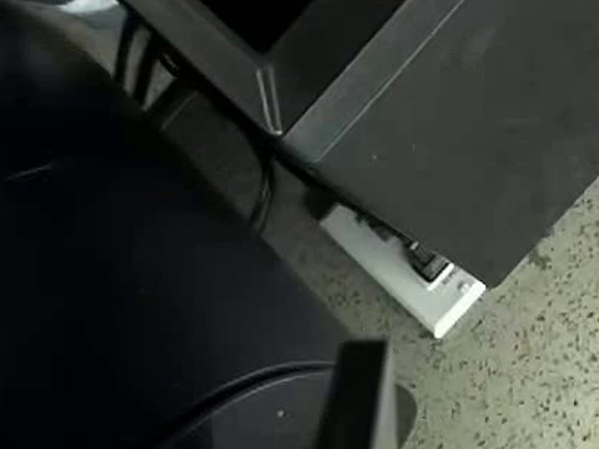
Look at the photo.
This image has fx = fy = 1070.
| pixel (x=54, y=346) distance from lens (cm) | 44 |
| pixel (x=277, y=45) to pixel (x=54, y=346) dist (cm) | 17 |
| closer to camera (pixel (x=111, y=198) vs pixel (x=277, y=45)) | pixel (x=277, y=45) |
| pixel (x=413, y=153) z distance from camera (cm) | 40 |
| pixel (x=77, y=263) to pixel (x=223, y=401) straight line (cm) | 8 |
